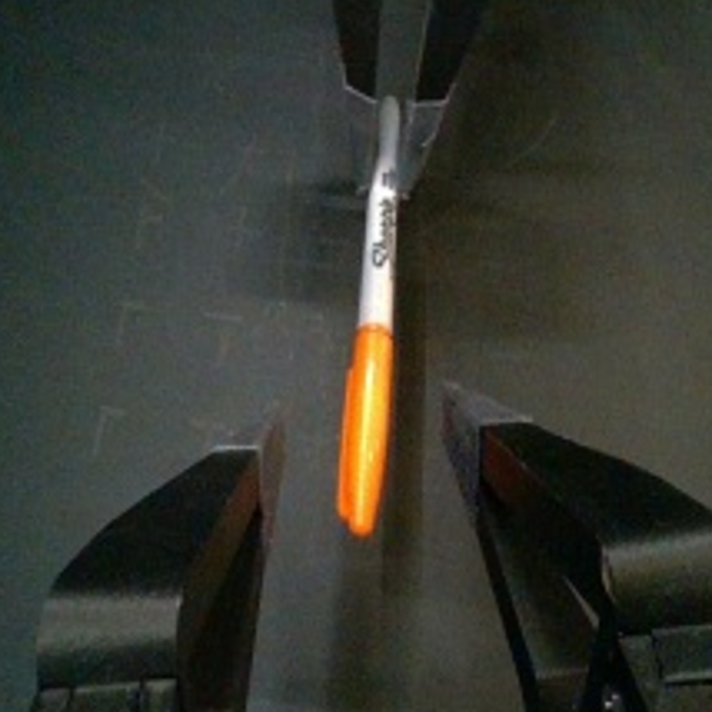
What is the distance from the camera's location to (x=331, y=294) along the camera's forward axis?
256mm

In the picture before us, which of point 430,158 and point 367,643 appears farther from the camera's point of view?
point 430,158

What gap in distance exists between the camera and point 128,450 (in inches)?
9.05

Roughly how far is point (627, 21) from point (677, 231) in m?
0.116

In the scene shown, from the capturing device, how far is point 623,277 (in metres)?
0.265

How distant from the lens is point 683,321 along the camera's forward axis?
0.259m

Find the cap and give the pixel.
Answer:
(357, 444)

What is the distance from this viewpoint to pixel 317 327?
0.251 metres

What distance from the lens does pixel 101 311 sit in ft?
0.817

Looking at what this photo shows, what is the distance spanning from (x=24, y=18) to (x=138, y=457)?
225mm

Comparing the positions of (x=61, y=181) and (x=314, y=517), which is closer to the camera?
(x=314, y=517)

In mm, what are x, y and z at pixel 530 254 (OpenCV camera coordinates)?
(90, -39, 267)

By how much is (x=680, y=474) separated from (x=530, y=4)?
22.6 cm

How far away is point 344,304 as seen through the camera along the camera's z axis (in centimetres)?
25.5

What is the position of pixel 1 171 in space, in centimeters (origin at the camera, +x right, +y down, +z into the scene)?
(-18.9, -7.4, 27.1)

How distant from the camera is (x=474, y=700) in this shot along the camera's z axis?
8.13 inches

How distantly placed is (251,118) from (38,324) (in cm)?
13.5
